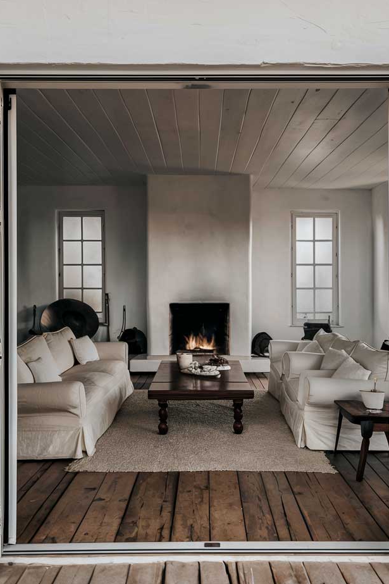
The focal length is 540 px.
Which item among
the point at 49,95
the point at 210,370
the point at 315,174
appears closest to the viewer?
the point at 49,95

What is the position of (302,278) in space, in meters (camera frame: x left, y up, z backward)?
(-1.71, 0.22, -8.50)

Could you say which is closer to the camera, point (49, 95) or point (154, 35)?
point (154, 35)

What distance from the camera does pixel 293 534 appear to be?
284cm

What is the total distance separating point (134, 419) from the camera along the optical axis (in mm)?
5187

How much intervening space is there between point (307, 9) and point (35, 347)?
3.31 meters

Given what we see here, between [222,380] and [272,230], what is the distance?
13.2 ft

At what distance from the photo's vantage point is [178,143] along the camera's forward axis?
5777 millimetres

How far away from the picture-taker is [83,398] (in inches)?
159

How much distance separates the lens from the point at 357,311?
8.47m

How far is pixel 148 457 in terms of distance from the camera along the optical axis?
13.5 feet

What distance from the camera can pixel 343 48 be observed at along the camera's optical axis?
247cm

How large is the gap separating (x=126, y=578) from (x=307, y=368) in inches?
124

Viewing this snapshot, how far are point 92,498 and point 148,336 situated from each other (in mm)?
4435

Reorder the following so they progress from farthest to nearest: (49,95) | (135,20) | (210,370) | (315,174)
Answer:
(315,174) > (210,370) > (49,95) > (135,20)

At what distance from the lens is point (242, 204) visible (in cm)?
757

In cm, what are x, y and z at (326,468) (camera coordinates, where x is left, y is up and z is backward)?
(-94, -126, -386)

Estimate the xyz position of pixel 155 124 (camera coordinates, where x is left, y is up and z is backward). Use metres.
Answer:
(0.37, 1.60, -5.07)

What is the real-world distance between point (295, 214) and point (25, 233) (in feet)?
13.8

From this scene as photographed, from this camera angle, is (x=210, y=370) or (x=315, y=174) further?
(x=315, y=174)

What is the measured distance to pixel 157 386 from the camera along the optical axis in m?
4.64

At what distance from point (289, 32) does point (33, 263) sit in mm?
6596

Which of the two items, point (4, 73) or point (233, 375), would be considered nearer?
point (4, 73)
